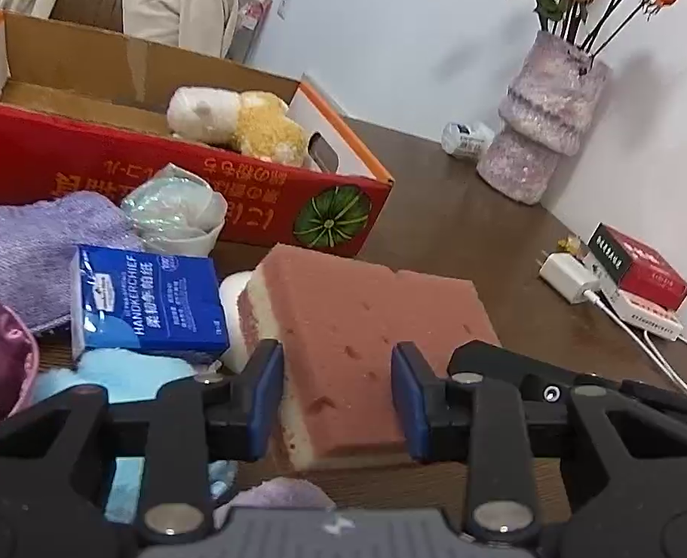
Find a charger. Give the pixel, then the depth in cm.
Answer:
[570, 279], 54.3 cm

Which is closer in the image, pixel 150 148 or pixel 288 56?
pixel 150 148

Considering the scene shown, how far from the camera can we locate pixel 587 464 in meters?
0.079

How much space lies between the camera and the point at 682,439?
0.252ft

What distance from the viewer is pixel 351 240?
42.5 centimetres

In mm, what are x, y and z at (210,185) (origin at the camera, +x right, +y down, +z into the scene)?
(-84, -59, 348)

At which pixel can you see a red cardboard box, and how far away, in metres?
[102,173], 0.319 metres

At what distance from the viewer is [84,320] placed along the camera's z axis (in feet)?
0.751

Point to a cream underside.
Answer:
[265,320]

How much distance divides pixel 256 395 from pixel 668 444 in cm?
7.6

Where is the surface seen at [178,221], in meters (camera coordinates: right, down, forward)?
(-0.091, -0.031, 0.302)

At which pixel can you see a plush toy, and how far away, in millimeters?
(238,121), 483 millimeters

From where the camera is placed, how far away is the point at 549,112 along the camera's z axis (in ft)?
2.294

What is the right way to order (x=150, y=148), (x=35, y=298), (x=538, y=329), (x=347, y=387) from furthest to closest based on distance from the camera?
(x=538, y=329)
(x=150, y=148)
(x=35, y=298)
(x=347, y=387)

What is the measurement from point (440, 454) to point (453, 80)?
1.040 m

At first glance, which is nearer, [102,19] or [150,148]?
[150,148]

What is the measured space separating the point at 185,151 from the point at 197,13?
33.16 inches

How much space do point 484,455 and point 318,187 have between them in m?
0.317

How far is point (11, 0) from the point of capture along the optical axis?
829 millimetres

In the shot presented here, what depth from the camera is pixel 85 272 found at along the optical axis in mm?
241

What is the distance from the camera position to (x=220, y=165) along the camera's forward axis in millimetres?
342

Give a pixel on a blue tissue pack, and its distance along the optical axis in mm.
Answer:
(148, 309), 253 mm
